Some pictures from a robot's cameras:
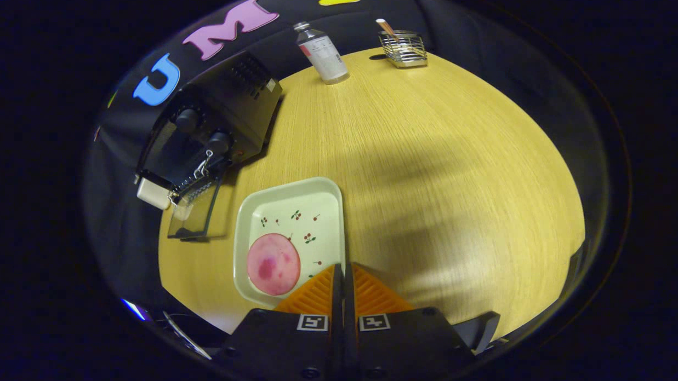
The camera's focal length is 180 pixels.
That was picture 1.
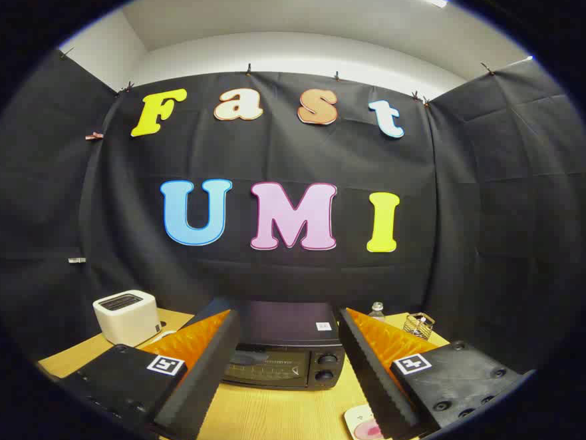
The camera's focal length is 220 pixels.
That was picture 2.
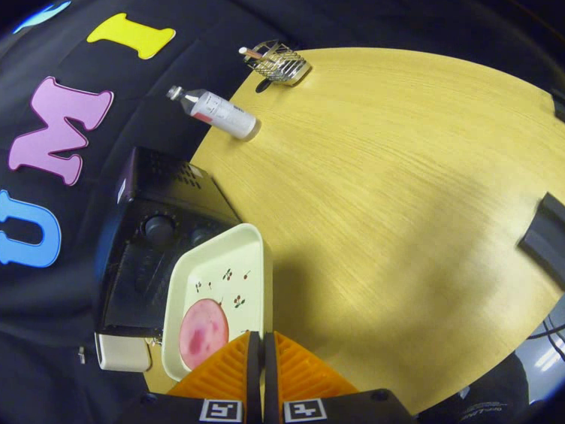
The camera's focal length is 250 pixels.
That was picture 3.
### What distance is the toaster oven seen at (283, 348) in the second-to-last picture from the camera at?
The depth is 0.321 m.

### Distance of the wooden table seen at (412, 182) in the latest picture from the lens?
Looks like 0.229 m.

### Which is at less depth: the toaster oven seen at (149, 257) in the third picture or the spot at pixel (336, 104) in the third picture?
The toaster oven seen at (149, 257) in the third picture sits closer.

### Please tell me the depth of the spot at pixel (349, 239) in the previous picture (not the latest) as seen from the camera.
The depth is 0.932 m.

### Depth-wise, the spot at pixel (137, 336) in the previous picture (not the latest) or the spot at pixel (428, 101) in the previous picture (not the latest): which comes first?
the spot at pixel (137, 336) in the previous picture (not the latest)

